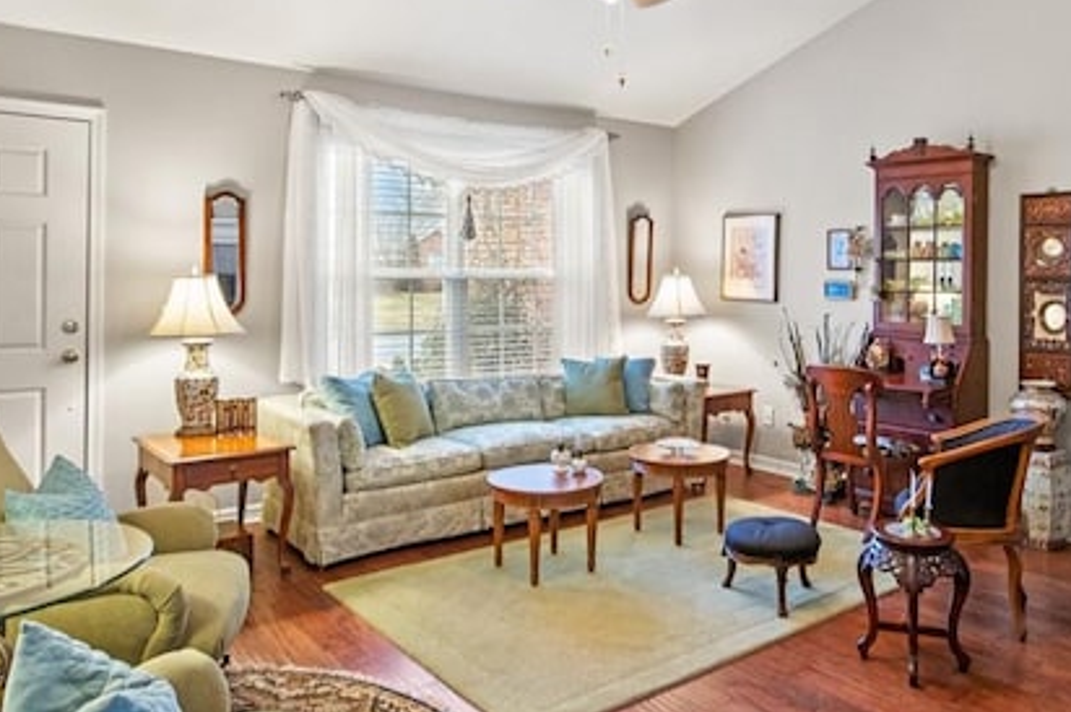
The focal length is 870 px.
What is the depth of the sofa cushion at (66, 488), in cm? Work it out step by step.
Endpoints: (4, 514), (115, 514)
Real size ≈ 34.7 cm
Size in the image = 115 - 4 = 111 px
Depth = focal length · real size / size in the image = 870 · 34.7 / 111 = 272.0 cm
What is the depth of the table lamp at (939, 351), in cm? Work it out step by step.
Endpoints: (939, 313), (939, 382)
Real size ≈ 38.8 cm
Size in the image = 382 - 313 = 69 px
Depth = focal length · real size / size in the image = 870 · 38.8 / 69 = 489.2 cm
